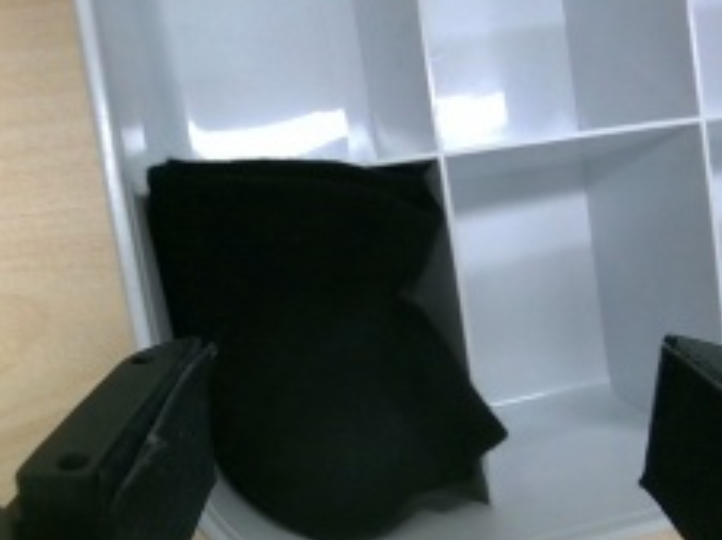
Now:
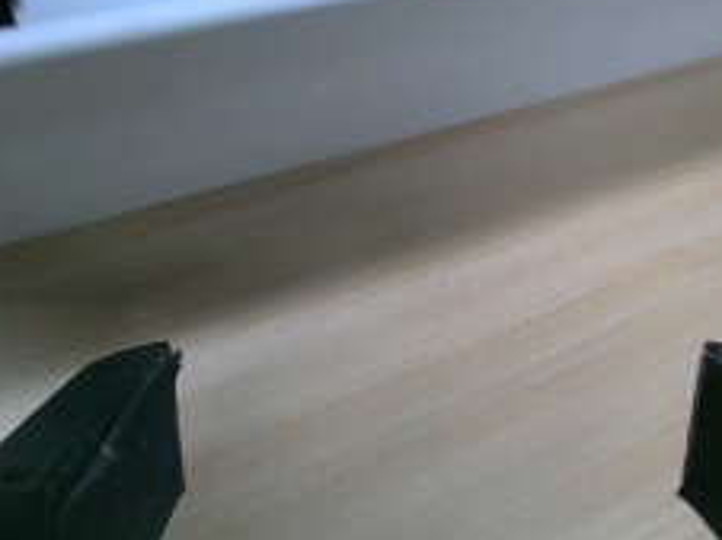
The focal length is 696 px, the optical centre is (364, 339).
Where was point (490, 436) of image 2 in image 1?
out of view
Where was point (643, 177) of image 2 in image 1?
out of view
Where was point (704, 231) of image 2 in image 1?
out of view
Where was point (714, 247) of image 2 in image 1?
out of view
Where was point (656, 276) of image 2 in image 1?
out of view
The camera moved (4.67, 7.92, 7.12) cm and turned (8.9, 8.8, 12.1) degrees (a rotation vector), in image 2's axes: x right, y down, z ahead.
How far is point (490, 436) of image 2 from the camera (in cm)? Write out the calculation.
Match in image 1: out of view, so can't triangulate
Depth by eye ≈ 15.4 cm
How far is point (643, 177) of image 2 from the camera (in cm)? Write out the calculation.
Match in image 1: out of view, so can't triangulate
Depth by eye ≈ 17.7 cm
